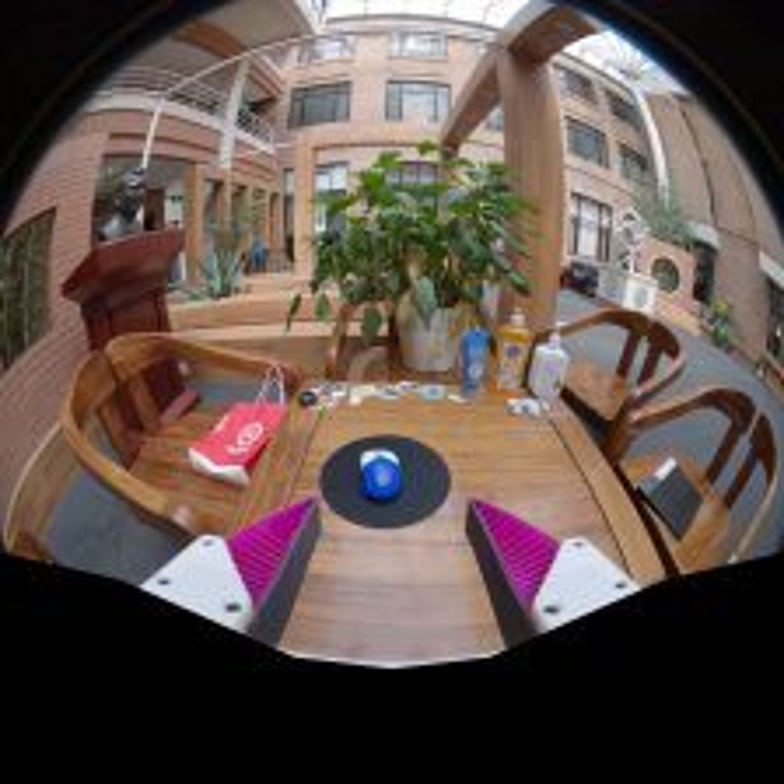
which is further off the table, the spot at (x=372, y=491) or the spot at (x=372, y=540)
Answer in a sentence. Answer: It's the spot at (x=372, y=491).
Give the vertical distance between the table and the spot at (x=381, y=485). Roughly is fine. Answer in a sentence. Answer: Its height is 3 cm.
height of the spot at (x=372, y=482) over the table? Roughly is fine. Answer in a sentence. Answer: Its height is 4 cm.
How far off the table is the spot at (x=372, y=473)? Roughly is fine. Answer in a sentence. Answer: It's 4 cm up.
